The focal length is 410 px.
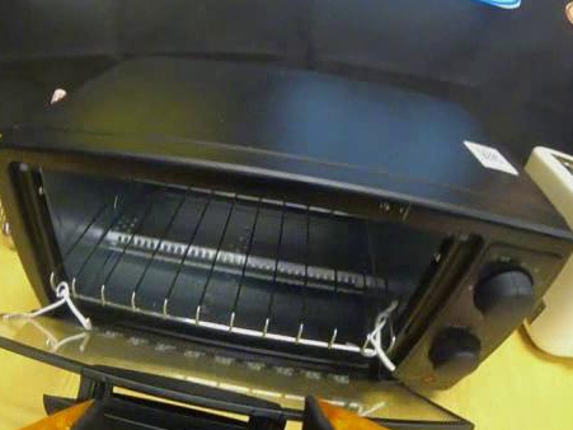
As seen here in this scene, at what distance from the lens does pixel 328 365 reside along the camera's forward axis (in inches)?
10.92

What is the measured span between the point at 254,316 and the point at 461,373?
162 millimetres

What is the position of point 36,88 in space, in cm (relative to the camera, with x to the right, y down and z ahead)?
(-41.3, -25.9, 57.1)

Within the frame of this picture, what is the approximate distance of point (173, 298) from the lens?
30.5 cm

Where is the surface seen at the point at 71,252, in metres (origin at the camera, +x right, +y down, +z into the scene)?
(-0.161, 0.031, 0.278)

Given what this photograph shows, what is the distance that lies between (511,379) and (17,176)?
442 mm

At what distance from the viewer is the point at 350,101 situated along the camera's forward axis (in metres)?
0.30

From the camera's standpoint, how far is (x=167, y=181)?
0.19m

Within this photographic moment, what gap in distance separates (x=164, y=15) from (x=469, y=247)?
561mm

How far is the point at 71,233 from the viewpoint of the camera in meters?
0.27

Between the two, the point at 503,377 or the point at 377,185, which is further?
the point at 503,377

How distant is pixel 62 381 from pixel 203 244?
0.18 metres

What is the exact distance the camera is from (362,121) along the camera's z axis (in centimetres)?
26.0

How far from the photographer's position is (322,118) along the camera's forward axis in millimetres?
252

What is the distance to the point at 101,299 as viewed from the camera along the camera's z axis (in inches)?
11.32

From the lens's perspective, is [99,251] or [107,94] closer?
[107,94]

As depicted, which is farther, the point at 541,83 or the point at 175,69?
the point at 541,83

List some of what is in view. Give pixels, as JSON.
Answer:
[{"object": "toaster oven", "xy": [282, 247]}]
